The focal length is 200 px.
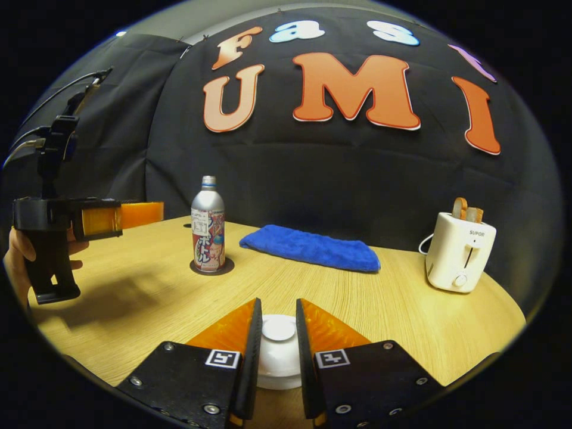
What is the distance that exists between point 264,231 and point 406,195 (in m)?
0.453

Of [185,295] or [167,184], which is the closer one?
[185,295]

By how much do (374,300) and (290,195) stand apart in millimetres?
448

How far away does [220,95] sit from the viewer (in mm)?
647

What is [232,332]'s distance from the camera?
9.3cm

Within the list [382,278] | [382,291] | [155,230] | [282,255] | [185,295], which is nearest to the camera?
[185,295]

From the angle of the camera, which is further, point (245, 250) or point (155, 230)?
point (155, 230)

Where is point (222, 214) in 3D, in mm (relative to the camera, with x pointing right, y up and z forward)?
(-123, 0, 357)

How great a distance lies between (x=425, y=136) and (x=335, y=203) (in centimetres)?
37.3

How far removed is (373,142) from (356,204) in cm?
21.6

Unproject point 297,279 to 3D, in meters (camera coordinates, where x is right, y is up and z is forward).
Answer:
(0.023, -0.148, 0.367)

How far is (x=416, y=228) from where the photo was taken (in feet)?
1.589

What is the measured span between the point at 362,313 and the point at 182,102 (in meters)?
1.192

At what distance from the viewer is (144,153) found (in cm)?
84.6

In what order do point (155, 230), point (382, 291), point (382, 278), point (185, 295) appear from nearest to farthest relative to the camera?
1. point (185, 295)
2. point (382, 291)
3. point (382, 278)
4. point (155, 230)

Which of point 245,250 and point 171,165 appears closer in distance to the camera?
point 245,250

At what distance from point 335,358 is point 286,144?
2.051 ft

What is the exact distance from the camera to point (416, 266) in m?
0.415

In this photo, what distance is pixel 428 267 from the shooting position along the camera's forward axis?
35.5cm

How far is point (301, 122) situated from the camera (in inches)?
21.50

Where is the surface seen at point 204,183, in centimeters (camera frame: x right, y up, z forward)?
(-15.5, 6.9, 33.8)

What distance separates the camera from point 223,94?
2.095 feet

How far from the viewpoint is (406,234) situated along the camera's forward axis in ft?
1.656
